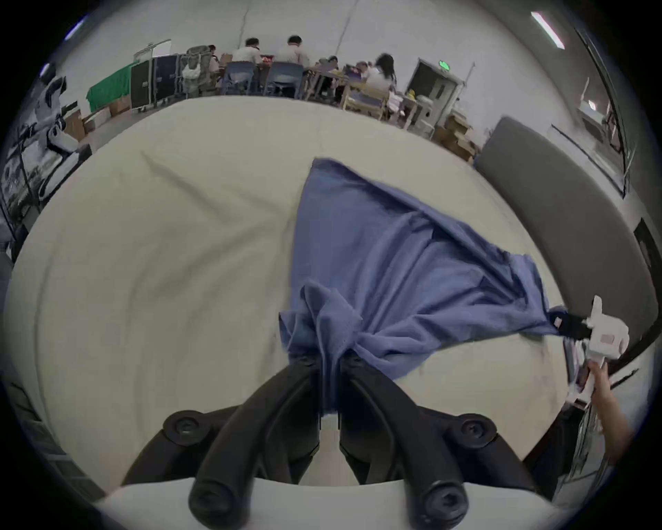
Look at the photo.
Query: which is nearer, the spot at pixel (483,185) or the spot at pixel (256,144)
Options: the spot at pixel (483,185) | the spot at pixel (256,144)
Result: the spot at pixel (256,144)
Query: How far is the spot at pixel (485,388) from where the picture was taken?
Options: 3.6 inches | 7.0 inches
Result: 7.0 inches
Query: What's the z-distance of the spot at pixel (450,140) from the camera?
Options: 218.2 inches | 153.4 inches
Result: 153.4 inches
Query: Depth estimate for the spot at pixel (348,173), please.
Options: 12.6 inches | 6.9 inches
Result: 12.6 inches
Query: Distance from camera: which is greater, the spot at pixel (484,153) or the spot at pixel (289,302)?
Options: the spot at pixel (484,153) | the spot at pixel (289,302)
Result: the spot at pixel (484,153)
